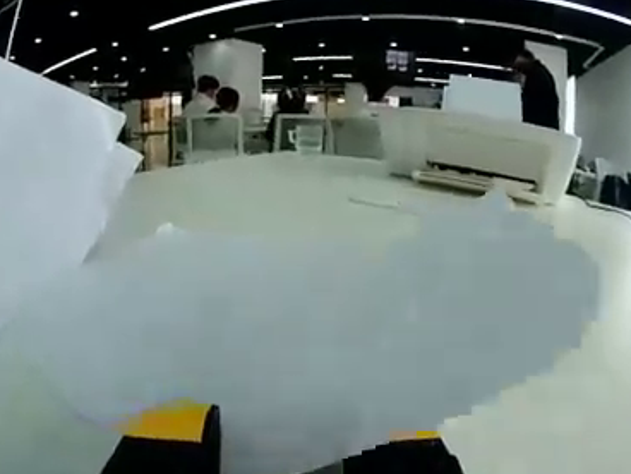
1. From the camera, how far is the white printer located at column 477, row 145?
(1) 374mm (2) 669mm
2
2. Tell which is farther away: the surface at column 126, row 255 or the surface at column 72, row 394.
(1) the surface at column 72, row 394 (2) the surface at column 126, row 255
2
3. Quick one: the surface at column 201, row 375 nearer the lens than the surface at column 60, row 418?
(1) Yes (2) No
2
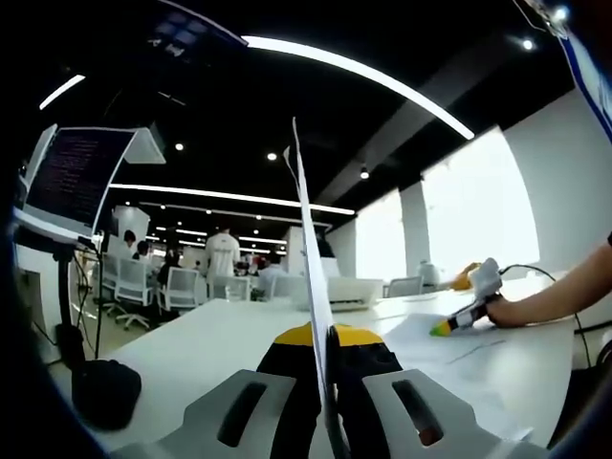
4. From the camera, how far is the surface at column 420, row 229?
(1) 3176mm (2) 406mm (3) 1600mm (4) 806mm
1
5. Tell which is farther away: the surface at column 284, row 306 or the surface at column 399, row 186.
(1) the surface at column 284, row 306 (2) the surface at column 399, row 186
2
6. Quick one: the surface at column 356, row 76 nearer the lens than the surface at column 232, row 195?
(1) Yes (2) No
1
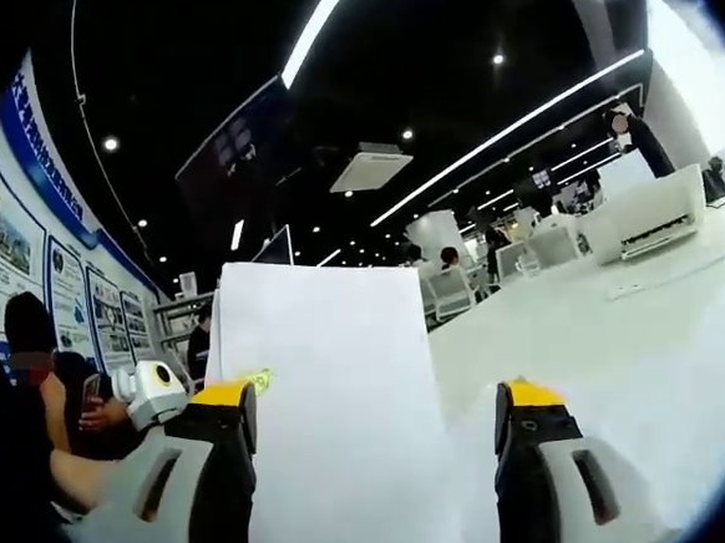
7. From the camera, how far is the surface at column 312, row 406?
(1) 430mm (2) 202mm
2
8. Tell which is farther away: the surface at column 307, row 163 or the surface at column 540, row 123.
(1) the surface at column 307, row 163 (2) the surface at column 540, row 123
2
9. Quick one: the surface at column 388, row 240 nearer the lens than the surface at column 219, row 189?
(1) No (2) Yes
1
